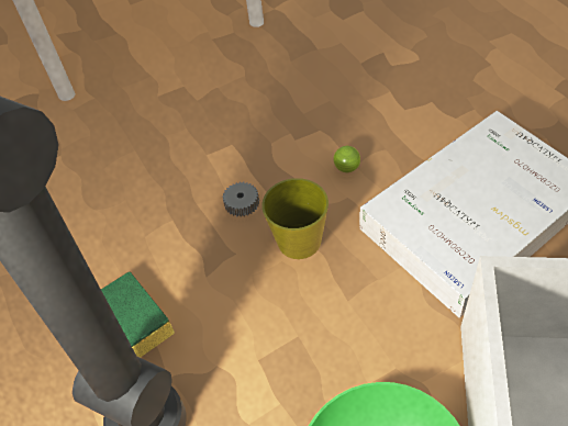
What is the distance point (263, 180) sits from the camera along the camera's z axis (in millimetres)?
1042

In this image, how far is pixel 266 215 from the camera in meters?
0.88

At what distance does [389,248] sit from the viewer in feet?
3.02

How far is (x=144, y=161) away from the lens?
108.7cm

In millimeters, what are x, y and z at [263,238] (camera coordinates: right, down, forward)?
(-30, 38, 972)

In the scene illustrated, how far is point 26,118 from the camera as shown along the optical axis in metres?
0.42

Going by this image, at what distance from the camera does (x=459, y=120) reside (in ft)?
3.57

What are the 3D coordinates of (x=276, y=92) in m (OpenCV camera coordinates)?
(-0.013, -0.213, 1.165)

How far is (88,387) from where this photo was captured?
2.306 ft

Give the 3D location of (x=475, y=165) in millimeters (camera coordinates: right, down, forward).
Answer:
(286, -72, 956)

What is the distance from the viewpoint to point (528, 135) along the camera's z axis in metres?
0.98

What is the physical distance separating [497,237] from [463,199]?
0.257 ft

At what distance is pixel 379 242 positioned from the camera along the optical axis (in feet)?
3.07
